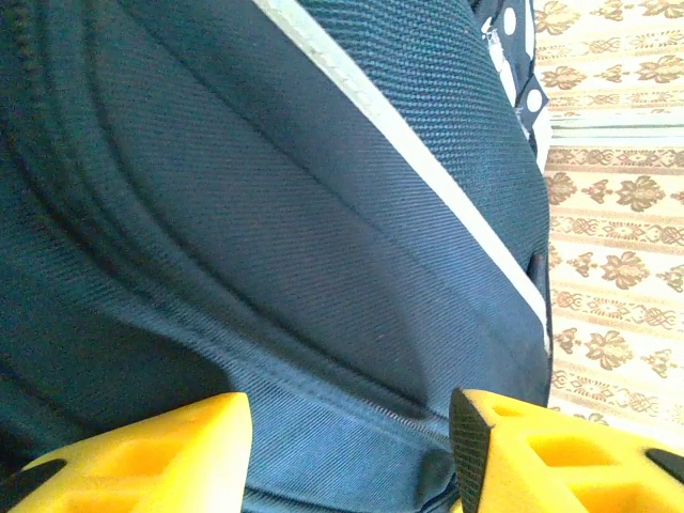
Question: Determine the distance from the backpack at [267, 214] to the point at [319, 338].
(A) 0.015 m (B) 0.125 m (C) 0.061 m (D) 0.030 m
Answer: D

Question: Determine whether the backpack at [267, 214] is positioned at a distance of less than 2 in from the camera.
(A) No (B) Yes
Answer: A

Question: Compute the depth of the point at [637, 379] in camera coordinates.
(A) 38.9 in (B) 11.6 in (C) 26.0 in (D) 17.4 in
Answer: C

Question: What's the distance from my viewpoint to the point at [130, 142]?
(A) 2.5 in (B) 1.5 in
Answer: A

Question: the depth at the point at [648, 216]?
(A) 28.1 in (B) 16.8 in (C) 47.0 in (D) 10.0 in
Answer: A

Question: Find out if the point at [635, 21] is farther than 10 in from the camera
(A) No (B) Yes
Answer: B

